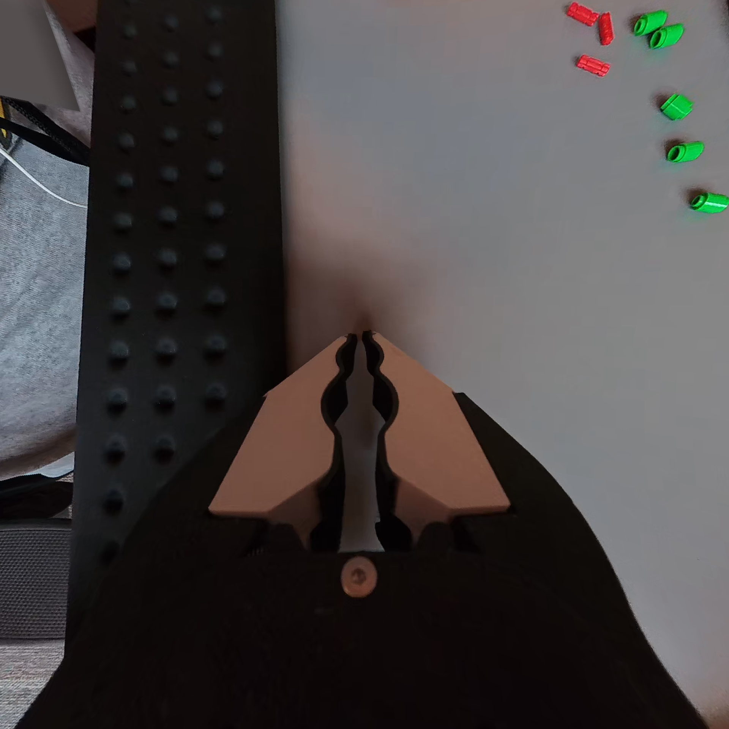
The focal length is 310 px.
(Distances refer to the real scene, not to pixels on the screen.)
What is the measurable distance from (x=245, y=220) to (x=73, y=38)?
0.619 ft

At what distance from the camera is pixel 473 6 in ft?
0.559

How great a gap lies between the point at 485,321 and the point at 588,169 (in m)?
0.095

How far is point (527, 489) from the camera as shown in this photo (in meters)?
0.068

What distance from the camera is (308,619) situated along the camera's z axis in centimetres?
4.6

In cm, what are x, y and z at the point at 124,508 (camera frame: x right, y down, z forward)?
(-10.4, 6.3, 13.3)

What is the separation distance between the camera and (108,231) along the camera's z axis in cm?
14.8

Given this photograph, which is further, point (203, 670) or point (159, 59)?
point (159, 59)

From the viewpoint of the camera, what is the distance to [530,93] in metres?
0.163

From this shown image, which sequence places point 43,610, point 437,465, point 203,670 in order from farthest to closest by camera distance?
point 43,610 > point 437,465 > point 203,670

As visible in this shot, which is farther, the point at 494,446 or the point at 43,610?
the point at 43,610

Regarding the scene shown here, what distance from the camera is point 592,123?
0.519 ft

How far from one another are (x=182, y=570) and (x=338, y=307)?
124 millimetres

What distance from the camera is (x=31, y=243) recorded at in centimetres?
16.4

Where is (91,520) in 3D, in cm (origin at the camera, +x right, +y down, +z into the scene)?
(-11.9, 6.8, 13.3)

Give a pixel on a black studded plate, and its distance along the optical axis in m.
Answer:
[169,236], 0.146 m

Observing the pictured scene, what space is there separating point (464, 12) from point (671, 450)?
251 millimetres

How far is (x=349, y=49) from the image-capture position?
173 mm
